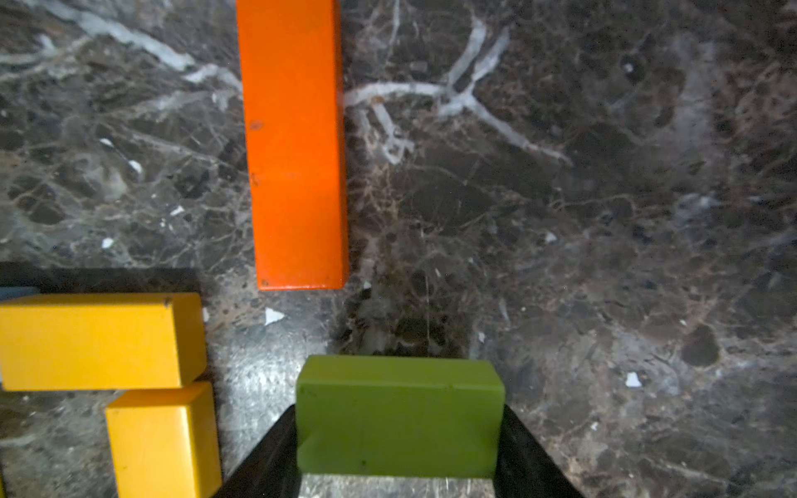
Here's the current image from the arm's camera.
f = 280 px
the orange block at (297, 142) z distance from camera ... 8.9 centimeters
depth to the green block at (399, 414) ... 8.2 centimeters
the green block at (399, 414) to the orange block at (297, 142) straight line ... 8.3 centimeters
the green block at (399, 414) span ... 6.0 centimeters
